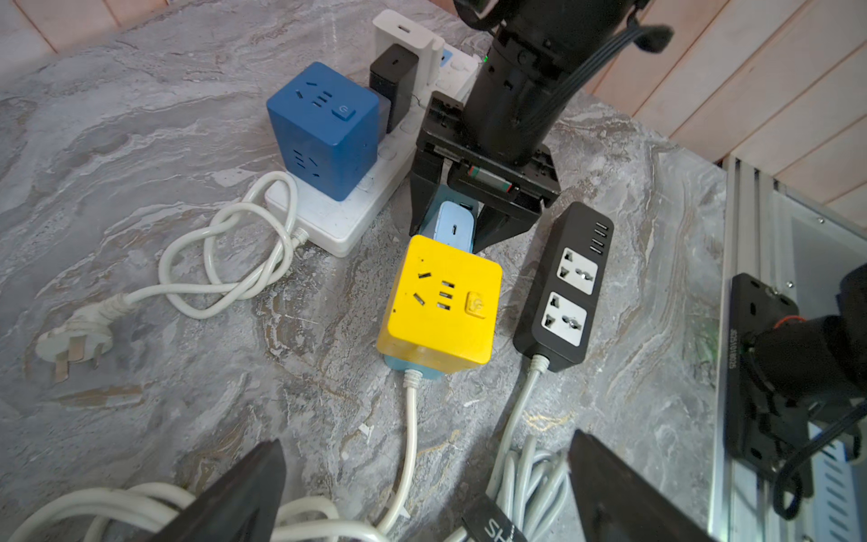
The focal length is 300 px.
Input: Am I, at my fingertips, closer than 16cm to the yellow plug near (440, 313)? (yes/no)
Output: Yes.
